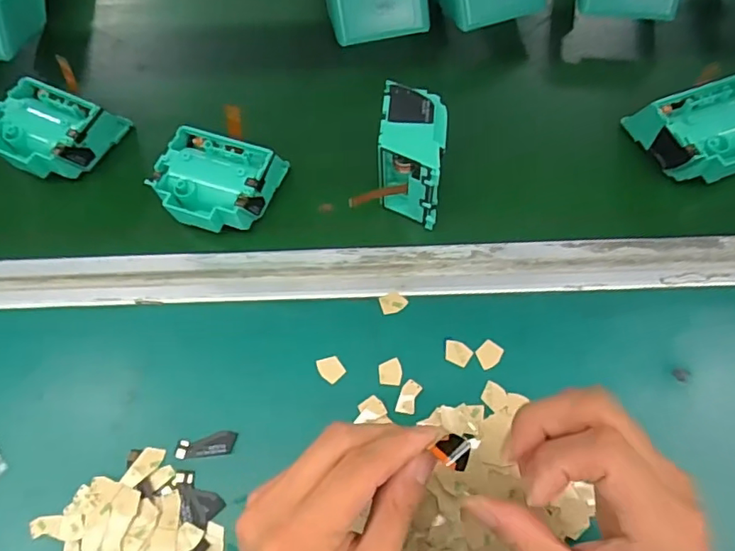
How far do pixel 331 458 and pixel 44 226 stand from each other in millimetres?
343

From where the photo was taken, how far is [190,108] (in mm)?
481

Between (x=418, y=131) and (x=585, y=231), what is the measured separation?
7.55 inches

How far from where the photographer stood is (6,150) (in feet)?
1.332

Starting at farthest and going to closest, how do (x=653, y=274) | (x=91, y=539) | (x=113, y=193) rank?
(x=113, y=193)
(x=653, y=274)
(x=91, y=539)

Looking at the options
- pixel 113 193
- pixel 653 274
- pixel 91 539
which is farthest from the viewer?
pixel 113 193

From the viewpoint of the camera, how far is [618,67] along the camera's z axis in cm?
45.7

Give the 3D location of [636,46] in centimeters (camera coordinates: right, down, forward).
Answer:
(23.3, -19.8, 47.4)

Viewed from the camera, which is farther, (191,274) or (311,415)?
(191,274)

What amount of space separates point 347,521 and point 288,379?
0.482 ft

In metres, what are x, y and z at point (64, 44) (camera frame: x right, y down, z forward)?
(-0.278, -0.212, 0.503)

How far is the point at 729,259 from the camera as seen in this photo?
37.1cm

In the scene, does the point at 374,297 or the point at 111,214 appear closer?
the point at 374,297

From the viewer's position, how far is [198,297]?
1.230 feet

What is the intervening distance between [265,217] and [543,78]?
263mm

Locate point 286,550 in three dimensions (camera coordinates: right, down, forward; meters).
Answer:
(-0.030, 0.103, 0.204)

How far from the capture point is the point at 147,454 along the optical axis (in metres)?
0.333

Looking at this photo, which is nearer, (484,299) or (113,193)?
(484,299)

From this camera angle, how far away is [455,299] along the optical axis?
1.199 ft

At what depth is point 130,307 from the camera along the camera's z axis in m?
0.377

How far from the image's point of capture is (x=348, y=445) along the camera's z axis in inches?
9.07

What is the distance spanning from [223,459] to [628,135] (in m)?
0.374

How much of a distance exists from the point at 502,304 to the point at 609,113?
19.1 cm
